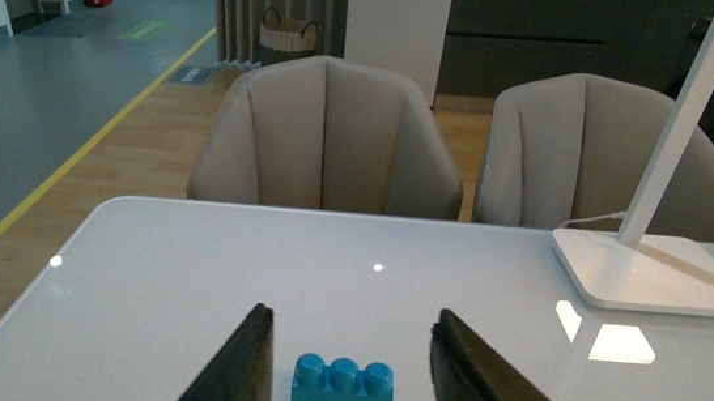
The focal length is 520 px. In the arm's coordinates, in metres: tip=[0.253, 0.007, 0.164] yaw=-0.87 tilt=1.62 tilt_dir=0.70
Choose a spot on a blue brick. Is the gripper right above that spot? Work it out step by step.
Blue brick: pixel (344, 387)
Going straight down, the gripper lands: below the picture
Error right in the picture: about 0.040 m
Error up in the picture: about 0.265 m
Picture right, in the arm's axes = (cos(yaw), sin(yaw)) = (cos(-0.87), sin(-0.87)) = (0.645, -0.764)
Picture up, in the arm's axes = (-sin(yaw), cos(yaw)) = (0.764, 0.645)
Move = error right * picture right + error up * picture up = 0.040 * (0.645, -0.764) + 0.265 * (0.764, 0.645) = (0.228, 0.140) m
New position = tip + move = (0.253, 0.007) + (0.228, 0.140) = (0.481, 0.147) m
Distance to move = sqrt(0.228^2 + 0.140^2) = 0.268 m
Lined up (within 0.02 m)? 0.268 >= 0.02, so no
